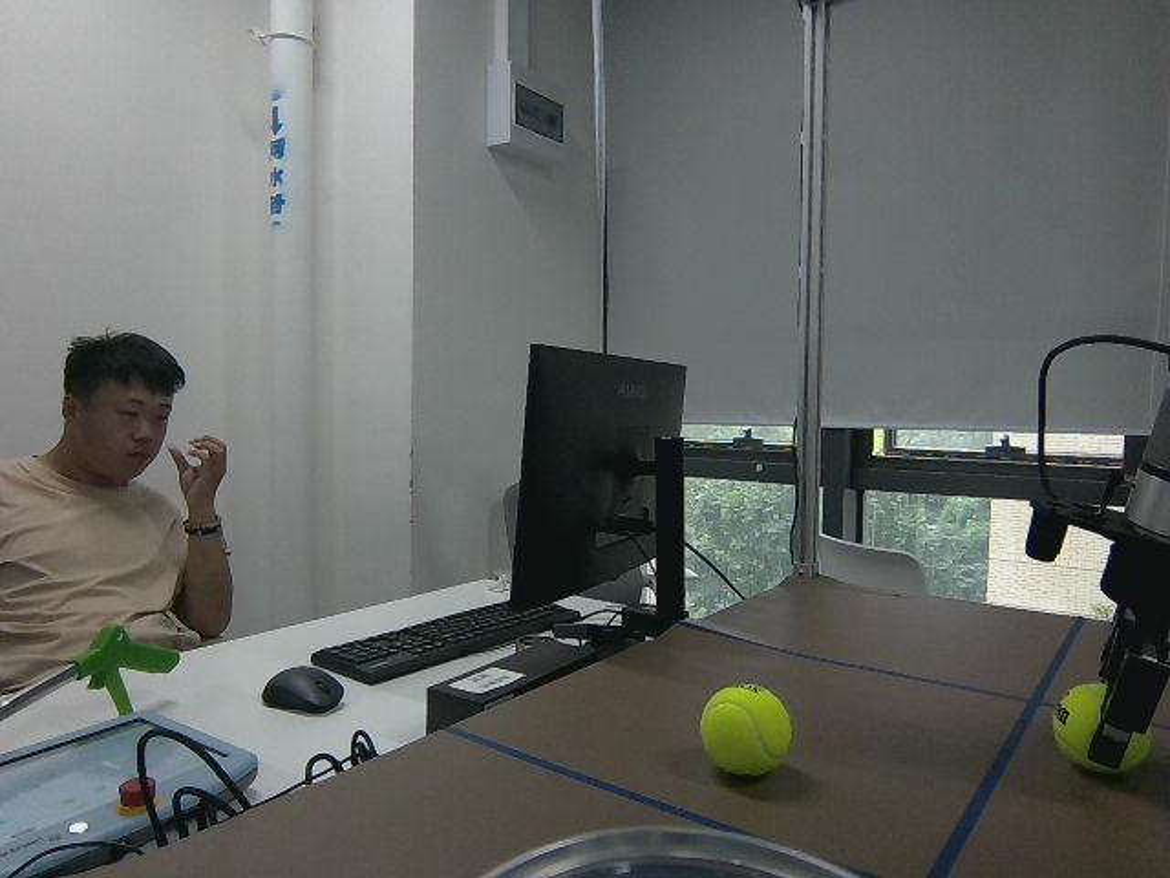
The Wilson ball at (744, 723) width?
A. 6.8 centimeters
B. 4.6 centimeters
A.
